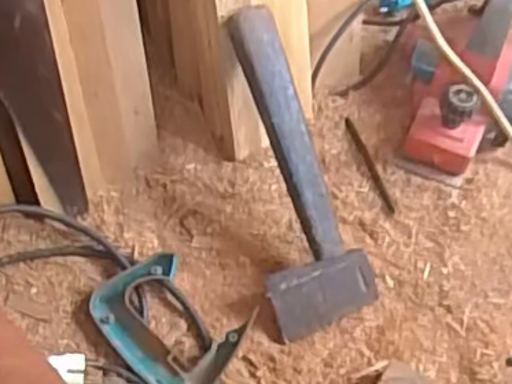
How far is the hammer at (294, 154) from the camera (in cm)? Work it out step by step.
Edges: (233, 11), (331, 324)
Physical size across the line of sight ≈ 33.9 cm
Apparent size = √((331 − 233)² + (324 − 11)²) = 328 px
Focal length ≈ 790 px
Depth = focal length × physical size ÷ apparent size = 790 × 33.9 ÷ 328 = 81.6 cm
